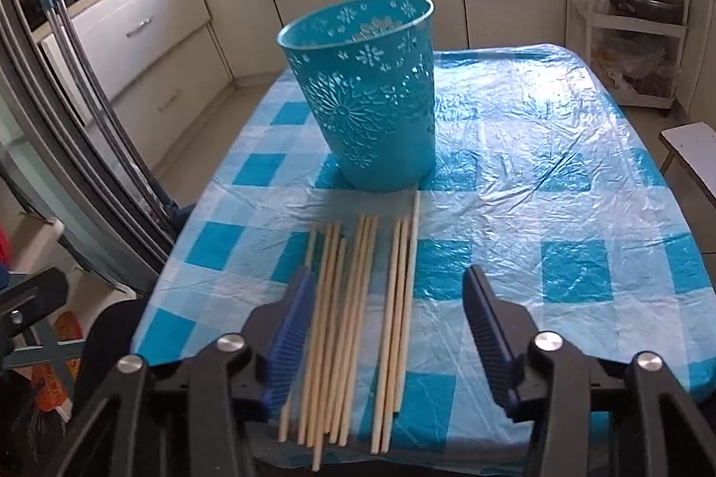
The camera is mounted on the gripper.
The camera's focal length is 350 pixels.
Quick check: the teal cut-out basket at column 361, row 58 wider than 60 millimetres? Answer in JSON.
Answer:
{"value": true}
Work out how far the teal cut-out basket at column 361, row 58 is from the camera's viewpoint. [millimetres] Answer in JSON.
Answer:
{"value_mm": 232}
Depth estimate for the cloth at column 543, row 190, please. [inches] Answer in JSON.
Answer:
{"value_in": 11.9}
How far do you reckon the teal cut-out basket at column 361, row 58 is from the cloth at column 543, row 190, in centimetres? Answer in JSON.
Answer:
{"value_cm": 19.7}
